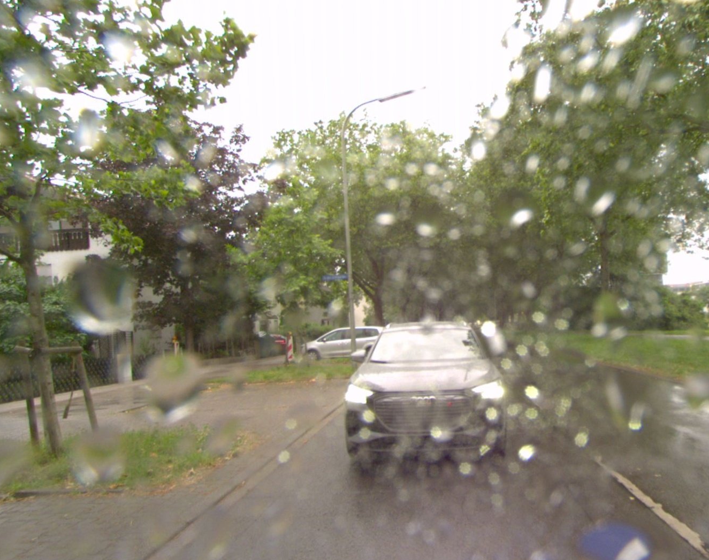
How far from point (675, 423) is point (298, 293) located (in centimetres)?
1119

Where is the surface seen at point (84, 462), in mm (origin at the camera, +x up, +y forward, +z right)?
(-2200, 6296, -3106)

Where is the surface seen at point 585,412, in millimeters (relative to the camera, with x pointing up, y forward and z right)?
(-2372, 8030, 4190)

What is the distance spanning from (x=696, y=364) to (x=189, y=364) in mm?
20771

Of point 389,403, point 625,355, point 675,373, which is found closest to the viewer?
point 389,403

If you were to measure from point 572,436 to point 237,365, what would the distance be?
21.1m

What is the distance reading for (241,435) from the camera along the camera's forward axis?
8.06 m

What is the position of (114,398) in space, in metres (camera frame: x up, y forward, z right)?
(-3.26, 14.22, -6.20)

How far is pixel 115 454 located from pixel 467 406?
4.61 meters

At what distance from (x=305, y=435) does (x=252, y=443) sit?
33.0 inches

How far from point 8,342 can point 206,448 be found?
1415 centimetres

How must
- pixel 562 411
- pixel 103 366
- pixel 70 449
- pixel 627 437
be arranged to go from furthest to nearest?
pixel 103 366
pixel 562 411
pixel 70 449
pixel 627 437

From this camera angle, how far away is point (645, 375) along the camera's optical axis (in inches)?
472

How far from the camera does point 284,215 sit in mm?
17357

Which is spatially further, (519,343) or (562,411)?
(519,343)

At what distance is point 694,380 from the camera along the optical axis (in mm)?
9819

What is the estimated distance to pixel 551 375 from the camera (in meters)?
14.1

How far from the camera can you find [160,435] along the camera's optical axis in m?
8.80

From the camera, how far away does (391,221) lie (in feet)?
103

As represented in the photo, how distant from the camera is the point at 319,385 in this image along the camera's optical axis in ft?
48.7

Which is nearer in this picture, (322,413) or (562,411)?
(562,411)

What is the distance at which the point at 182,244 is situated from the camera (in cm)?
2414
